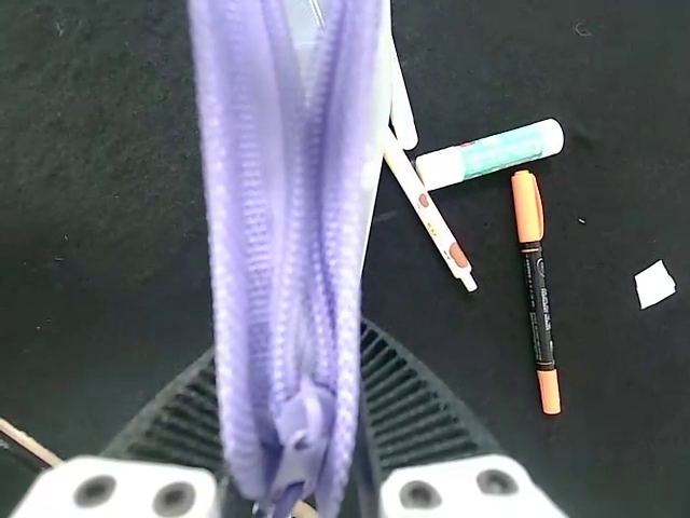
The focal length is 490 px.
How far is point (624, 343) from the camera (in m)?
0.29
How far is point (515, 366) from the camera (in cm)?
28.2
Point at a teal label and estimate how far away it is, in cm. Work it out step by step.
Location: (491, 154)
Endpoints: (462, 162), (541, 140)
Span in the image = √((541 − 462)² + (162 − 140)²) = 82 px
Actual span ≈ 4.6 cm
Distance from the camera = focal length × actual span ÷ span in the image = 490 × 4.6 ÷ 82 = 27.5 cm
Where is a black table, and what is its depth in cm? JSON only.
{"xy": [98, 216], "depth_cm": 25.9}
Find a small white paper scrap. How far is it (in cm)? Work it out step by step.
Location: (654, 283)
Endpoints: (638, 294), (669, 275)
Span in the image = √((669 − 638)² + (294 − 275)²) = 36 px
Actual span ≈ 2.2 cm
Distance from the camera = focal length × actual span ÷ span in the image = 490 × 2.2 ÷ 36 = 29.9 cm
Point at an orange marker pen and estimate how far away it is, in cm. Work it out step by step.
Location: (536, 292)
Endpoints: (524, 169), (551, 414)
Span in the image = √((551 − 524)² + (414 − 169)²) = 246 px
Actual span ≈ 14.0 cm
Distance from the camera = focal length × actual span ÷ span in the image = 490 × 14.0 ÷ 246 = 27.9 cm
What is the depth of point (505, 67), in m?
0.28
